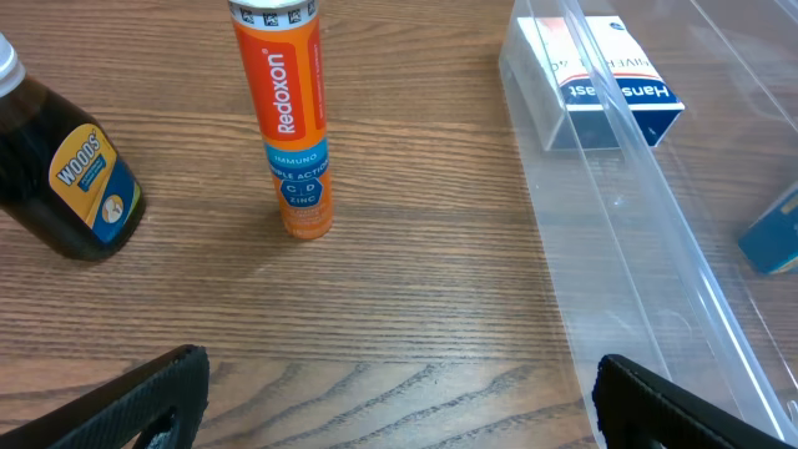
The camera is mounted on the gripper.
Prompt: Going by the image alone, is the orange Redoxon tube at (276,24) on the right or the left of the small dark bottle at (70,191)?
Response: Right

Prompt: Considering only up and down in the image, which one takes the gripper toward the small dark bottle at (70,191)?
Response: Up

Prompt: In the displayed image, does the orange Redoxon tube at (276,24) lie down or up relative to the small dark bottle at (70,191)?
Response: Up

